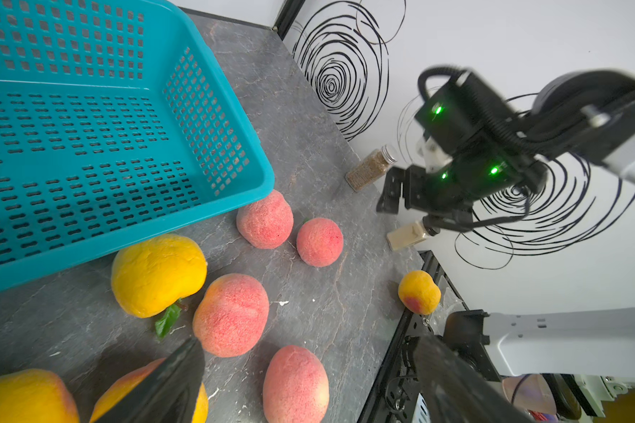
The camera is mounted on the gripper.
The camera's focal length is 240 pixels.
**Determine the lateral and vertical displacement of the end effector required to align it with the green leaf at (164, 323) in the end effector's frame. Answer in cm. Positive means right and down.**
-14.5, 11.6

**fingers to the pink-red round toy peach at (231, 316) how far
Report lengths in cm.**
16.1

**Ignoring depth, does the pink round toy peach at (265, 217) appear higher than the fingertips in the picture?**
yes

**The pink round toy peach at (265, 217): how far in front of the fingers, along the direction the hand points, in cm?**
20.9

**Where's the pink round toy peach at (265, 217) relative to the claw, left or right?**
left

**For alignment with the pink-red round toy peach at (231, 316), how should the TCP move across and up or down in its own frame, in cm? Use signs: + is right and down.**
-7.4, 10.1

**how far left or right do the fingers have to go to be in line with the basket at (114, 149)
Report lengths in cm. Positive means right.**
-23.3

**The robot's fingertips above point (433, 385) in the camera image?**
yes

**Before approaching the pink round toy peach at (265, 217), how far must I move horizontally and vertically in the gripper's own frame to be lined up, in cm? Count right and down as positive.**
-5.6, 5.9

